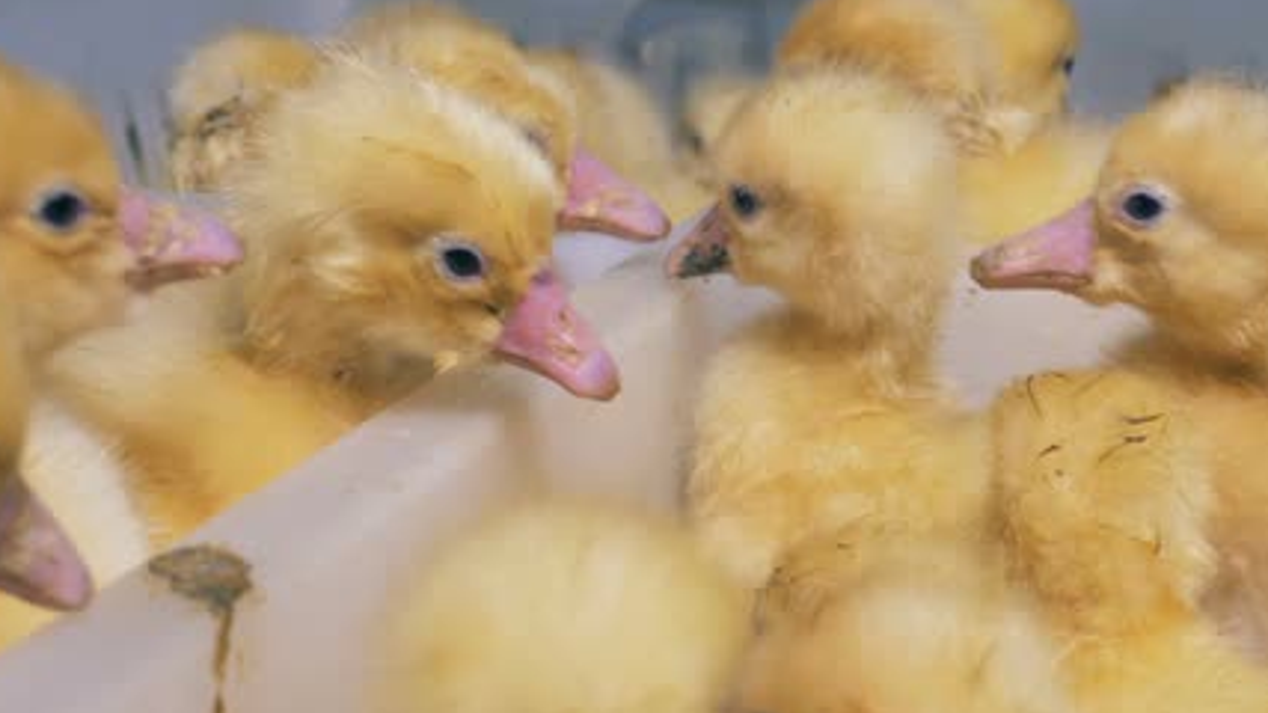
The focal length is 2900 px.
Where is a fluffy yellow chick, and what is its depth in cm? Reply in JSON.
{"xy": [342, 292], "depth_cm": 42.9}
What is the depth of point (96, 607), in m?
0.352
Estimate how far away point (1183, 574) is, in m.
0.403
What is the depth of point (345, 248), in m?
0.424
